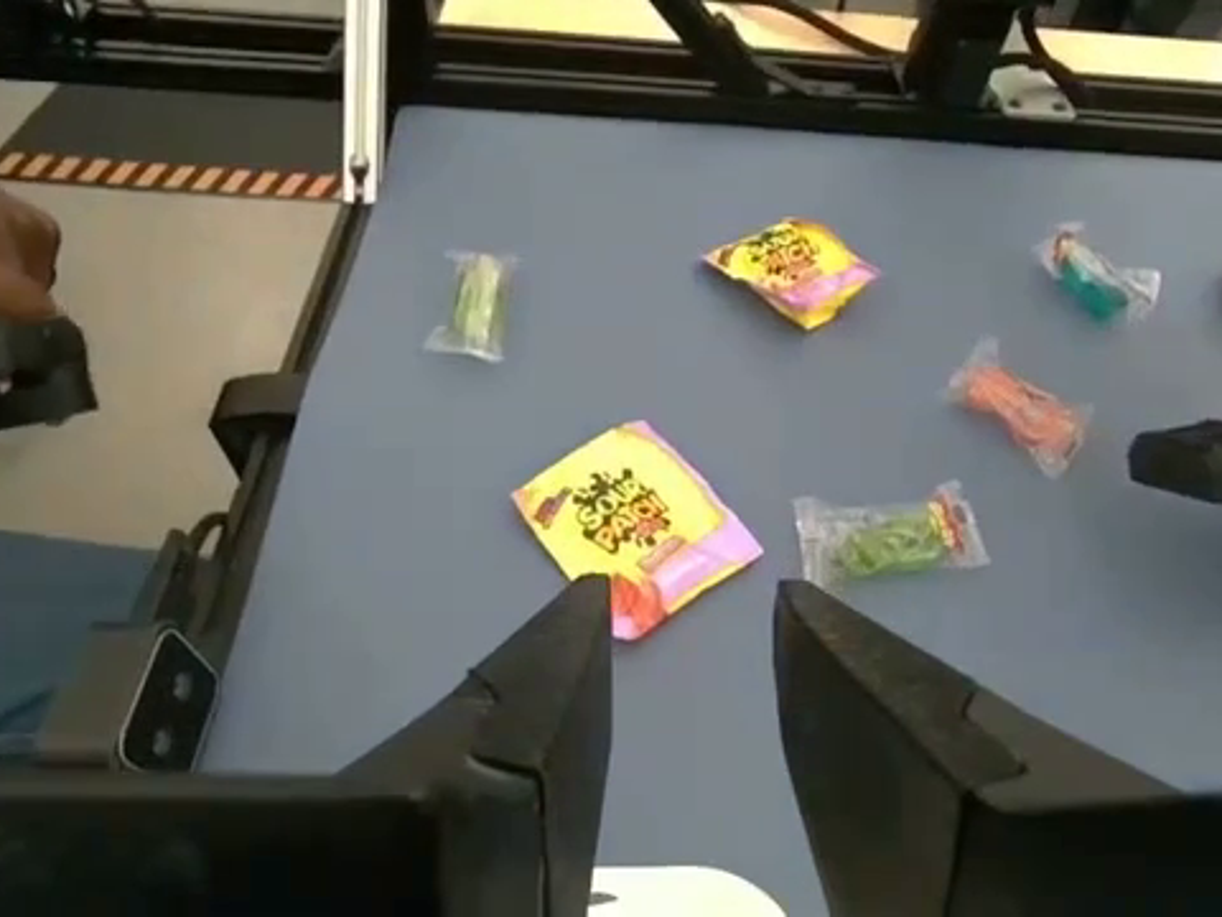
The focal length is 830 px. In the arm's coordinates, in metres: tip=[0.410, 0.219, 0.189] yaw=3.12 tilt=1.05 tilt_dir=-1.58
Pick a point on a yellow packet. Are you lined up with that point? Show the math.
Yellow packet: pixel (637, 520)
Going straight down, the gripper lands at: (663, 913)
Gap right in the picture ≈ -0.007 m
Gap up in the picture ≈ 0.142 m
Picture right, in the arm's axes = (cos(yaw), sin(yaw)) = (cos(3.12), sin(3.12)) = (-1.000, 0.022)
Picture up, in the arm's axes = (-sin(yaw), cos(yaw)) = (-0.022, -1.000)
Move = gap right * picture right + gap up * picture up = -0.007 * (-1.000, 0.022) + 0.142 * (-0.022, -1.000) = (0.004, -0.142) m
Goal = tip + move = (0.410, 0.219) + (0.004, -0.142) = (0.414, 0.077) m
Length of the move = sqrt(0.004^2 + (-0.142)^2) = 0.142 m
Lined up (within 0.02 m)? 0.142 >= 0.02, so no
